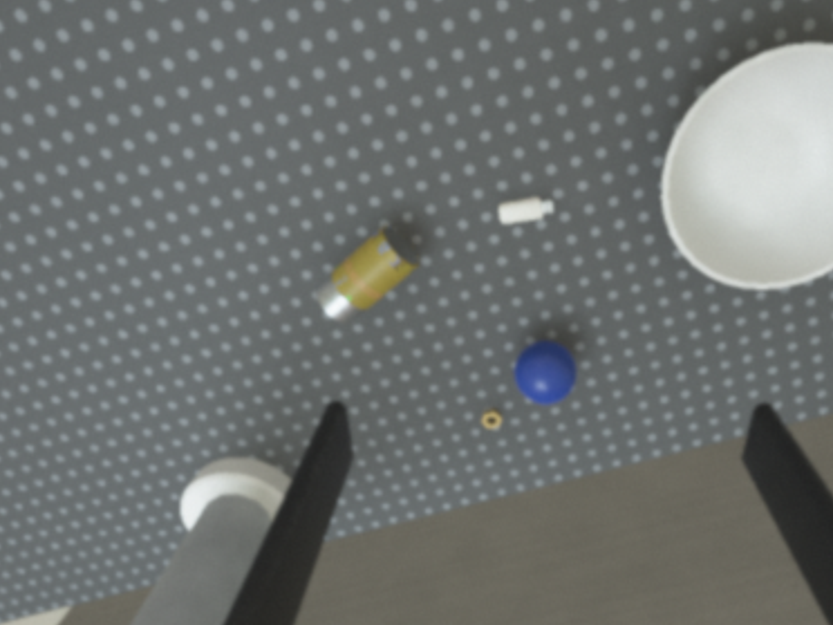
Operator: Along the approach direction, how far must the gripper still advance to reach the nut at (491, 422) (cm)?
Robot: 21.6
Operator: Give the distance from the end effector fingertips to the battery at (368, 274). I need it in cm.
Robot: 21.7
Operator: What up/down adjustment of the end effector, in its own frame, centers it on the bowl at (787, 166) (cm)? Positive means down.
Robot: -1.5
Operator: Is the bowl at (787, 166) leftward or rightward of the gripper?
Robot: right
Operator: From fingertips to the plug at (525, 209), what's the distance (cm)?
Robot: 21.7
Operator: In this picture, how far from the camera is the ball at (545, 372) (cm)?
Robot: 35.5
